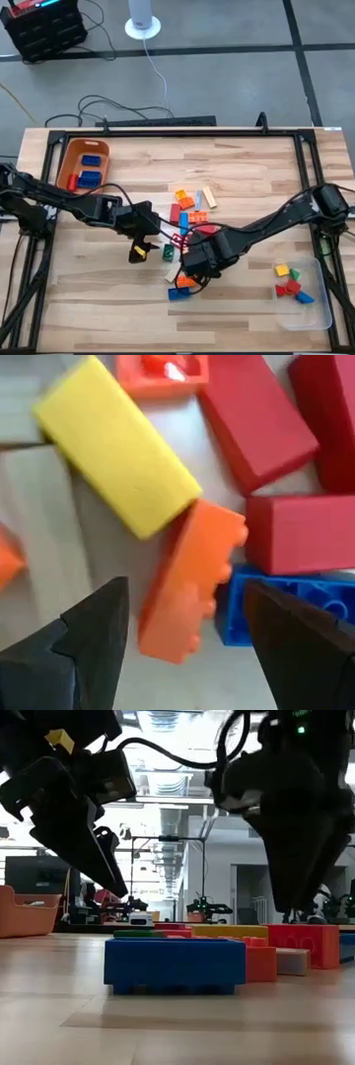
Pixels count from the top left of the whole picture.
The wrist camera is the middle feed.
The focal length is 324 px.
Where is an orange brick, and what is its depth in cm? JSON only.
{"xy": [187, 594], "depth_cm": 12.3}
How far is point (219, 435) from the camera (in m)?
0.138
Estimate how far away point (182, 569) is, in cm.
12.1
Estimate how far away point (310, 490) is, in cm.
14.8
